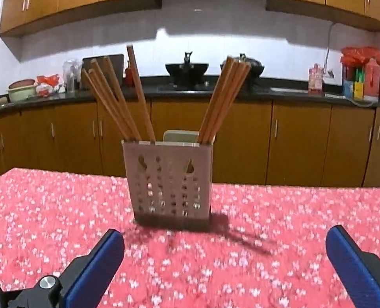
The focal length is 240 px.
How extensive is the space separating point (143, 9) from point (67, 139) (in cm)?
124.2

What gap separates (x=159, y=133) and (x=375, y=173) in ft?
5.437

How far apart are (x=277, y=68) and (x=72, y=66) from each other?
1823 mm

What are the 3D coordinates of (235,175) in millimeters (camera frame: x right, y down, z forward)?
(305, 144, 1607)

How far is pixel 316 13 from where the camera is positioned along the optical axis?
1.571 metres

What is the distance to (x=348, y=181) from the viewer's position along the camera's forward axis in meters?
1.534

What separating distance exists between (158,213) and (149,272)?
0.360 ft

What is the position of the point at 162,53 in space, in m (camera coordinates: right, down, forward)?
(-0.251, -0.852, 1.945)

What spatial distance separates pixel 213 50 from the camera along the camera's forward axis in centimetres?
189.7

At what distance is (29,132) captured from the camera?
1649 millimetres

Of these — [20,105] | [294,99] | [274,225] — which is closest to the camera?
[274,225]

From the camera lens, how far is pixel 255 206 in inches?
17.36

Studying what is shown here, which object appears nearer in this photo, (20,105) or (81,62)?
(20,105)

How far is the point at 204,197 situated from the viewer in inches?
14.08

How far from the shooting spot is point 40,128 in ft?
5.349

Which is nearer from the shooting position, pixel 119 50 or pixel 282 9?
pixel 282 9

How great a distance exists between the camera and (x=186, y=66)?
1.568 meters
